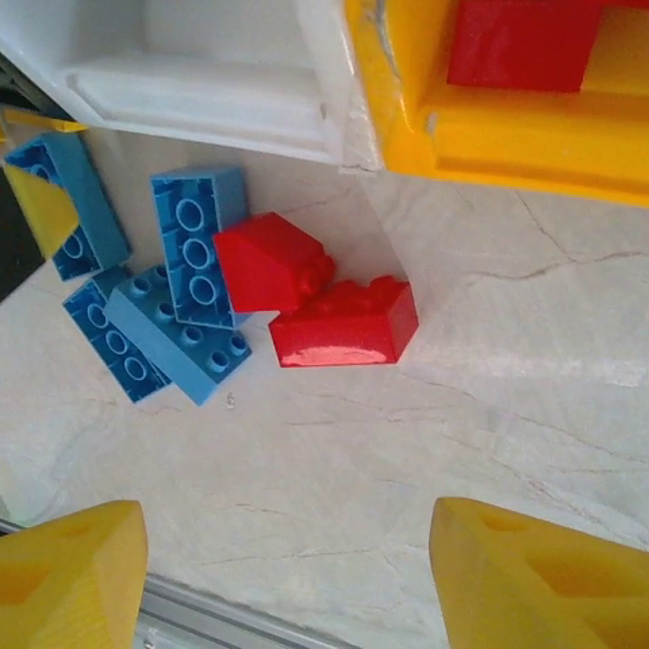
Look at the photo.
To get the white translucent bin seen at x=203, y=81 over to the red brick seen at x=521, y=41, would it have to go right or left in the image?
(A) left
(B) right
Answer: B
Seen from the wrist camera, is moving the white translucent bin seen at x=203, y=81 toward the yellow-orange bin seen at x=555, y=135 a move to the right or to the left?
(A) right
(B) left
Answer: A
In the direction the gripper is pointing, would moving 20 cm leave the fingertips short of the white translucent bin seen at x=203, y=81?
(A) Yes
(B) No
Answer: B
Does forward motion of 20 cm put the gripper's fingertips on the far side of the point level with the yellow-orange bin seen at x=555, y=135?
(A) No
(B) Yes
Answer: B
